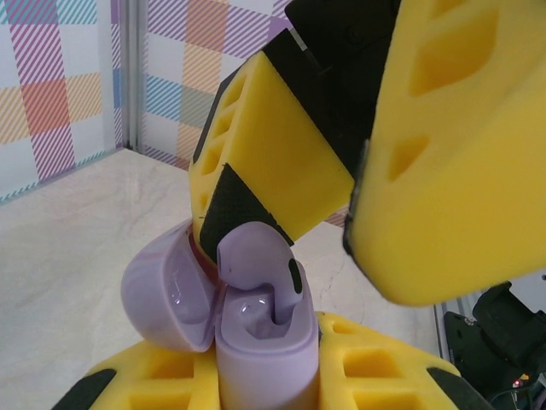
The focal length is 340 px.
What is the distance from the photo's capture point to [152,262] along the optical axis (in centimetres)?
6.1

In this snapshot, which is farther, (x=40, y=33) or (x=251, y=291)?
(x=40, y=33)

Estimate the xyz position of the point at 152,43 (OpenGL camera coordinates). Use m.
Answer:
(-0.253, 0.354, -0.727)

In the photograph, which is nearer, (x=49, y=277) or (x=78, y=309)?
(x=78, y=309)

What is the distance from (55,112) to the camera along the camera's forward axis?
61.8 centimetres

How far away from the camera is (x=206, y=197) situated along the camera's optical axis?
0.275 ft

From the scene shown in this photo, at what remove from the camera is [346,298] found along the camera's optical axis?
52.5 cm

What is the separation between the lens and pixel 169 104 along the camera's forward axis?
0.782 m

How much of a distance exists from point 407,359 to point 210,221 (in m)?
0.050

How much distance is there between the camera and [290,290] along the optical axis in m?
0.071

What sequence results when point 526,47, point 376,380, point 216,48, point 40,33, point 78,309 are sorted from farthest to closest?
point 216,48, point 40,33, point 78,309, point 376,380, point 526,47

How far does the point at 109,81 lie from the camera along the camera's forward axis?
722mm

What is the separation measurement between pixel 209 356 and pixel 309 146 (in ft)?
0.222

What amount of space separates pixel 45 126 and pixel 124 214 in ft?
0.736

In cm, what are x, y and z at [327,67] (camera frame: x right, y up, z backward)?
(2.0, 4.8, -11.5)

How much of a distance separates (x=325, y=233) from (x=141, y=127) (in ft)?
1.704

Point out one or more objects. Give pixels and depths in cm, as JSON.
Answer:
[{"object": "lilac charging case", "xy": [264, 359], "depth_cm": 5.5}, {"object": "pale lilac earbud", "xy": [256, 260], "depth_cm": 7.2}]

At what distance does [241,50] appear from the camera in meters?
0.675
